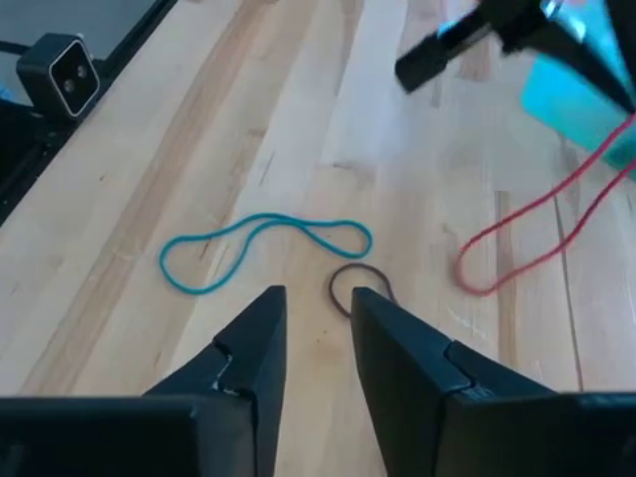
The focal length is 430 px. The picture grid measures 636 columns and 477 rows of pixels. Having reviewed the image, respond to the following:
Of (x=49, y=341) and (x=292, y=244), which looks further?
(x=292, y=244)

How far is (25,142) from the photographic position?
0.300 metres

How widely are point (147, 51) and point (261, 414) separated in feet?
1.317

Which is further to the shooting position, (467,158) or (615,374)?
(467,158)

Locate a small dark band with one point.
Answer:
(331, 282)

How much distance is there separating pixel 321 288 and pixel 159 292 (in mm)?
97

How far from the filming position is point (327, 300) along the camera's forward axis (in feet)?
0.851

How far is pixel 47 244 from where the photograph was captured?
25.9 centimetres

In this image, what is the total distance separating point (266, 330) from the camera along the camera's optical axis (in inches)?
3.11

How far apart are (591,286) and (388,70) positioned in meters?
0.241

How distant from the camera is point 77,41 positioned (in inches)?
11.57

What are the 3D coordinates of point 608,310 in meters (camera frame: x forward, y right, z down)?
(0.277, 0.179, 0.045)

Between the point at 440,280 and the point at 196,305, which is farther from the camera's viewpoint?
the point at 440,280

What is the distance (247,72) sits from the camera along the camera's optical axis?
0.375 m

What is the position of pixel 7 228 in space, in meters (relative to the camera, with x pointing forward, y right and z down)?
(0.263, -0.200, -0.006)

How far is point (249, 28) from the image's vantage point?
16.32 inches

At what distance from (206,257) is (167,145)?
10.5 cm

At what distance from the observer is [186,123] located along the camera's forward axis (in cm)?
33.2
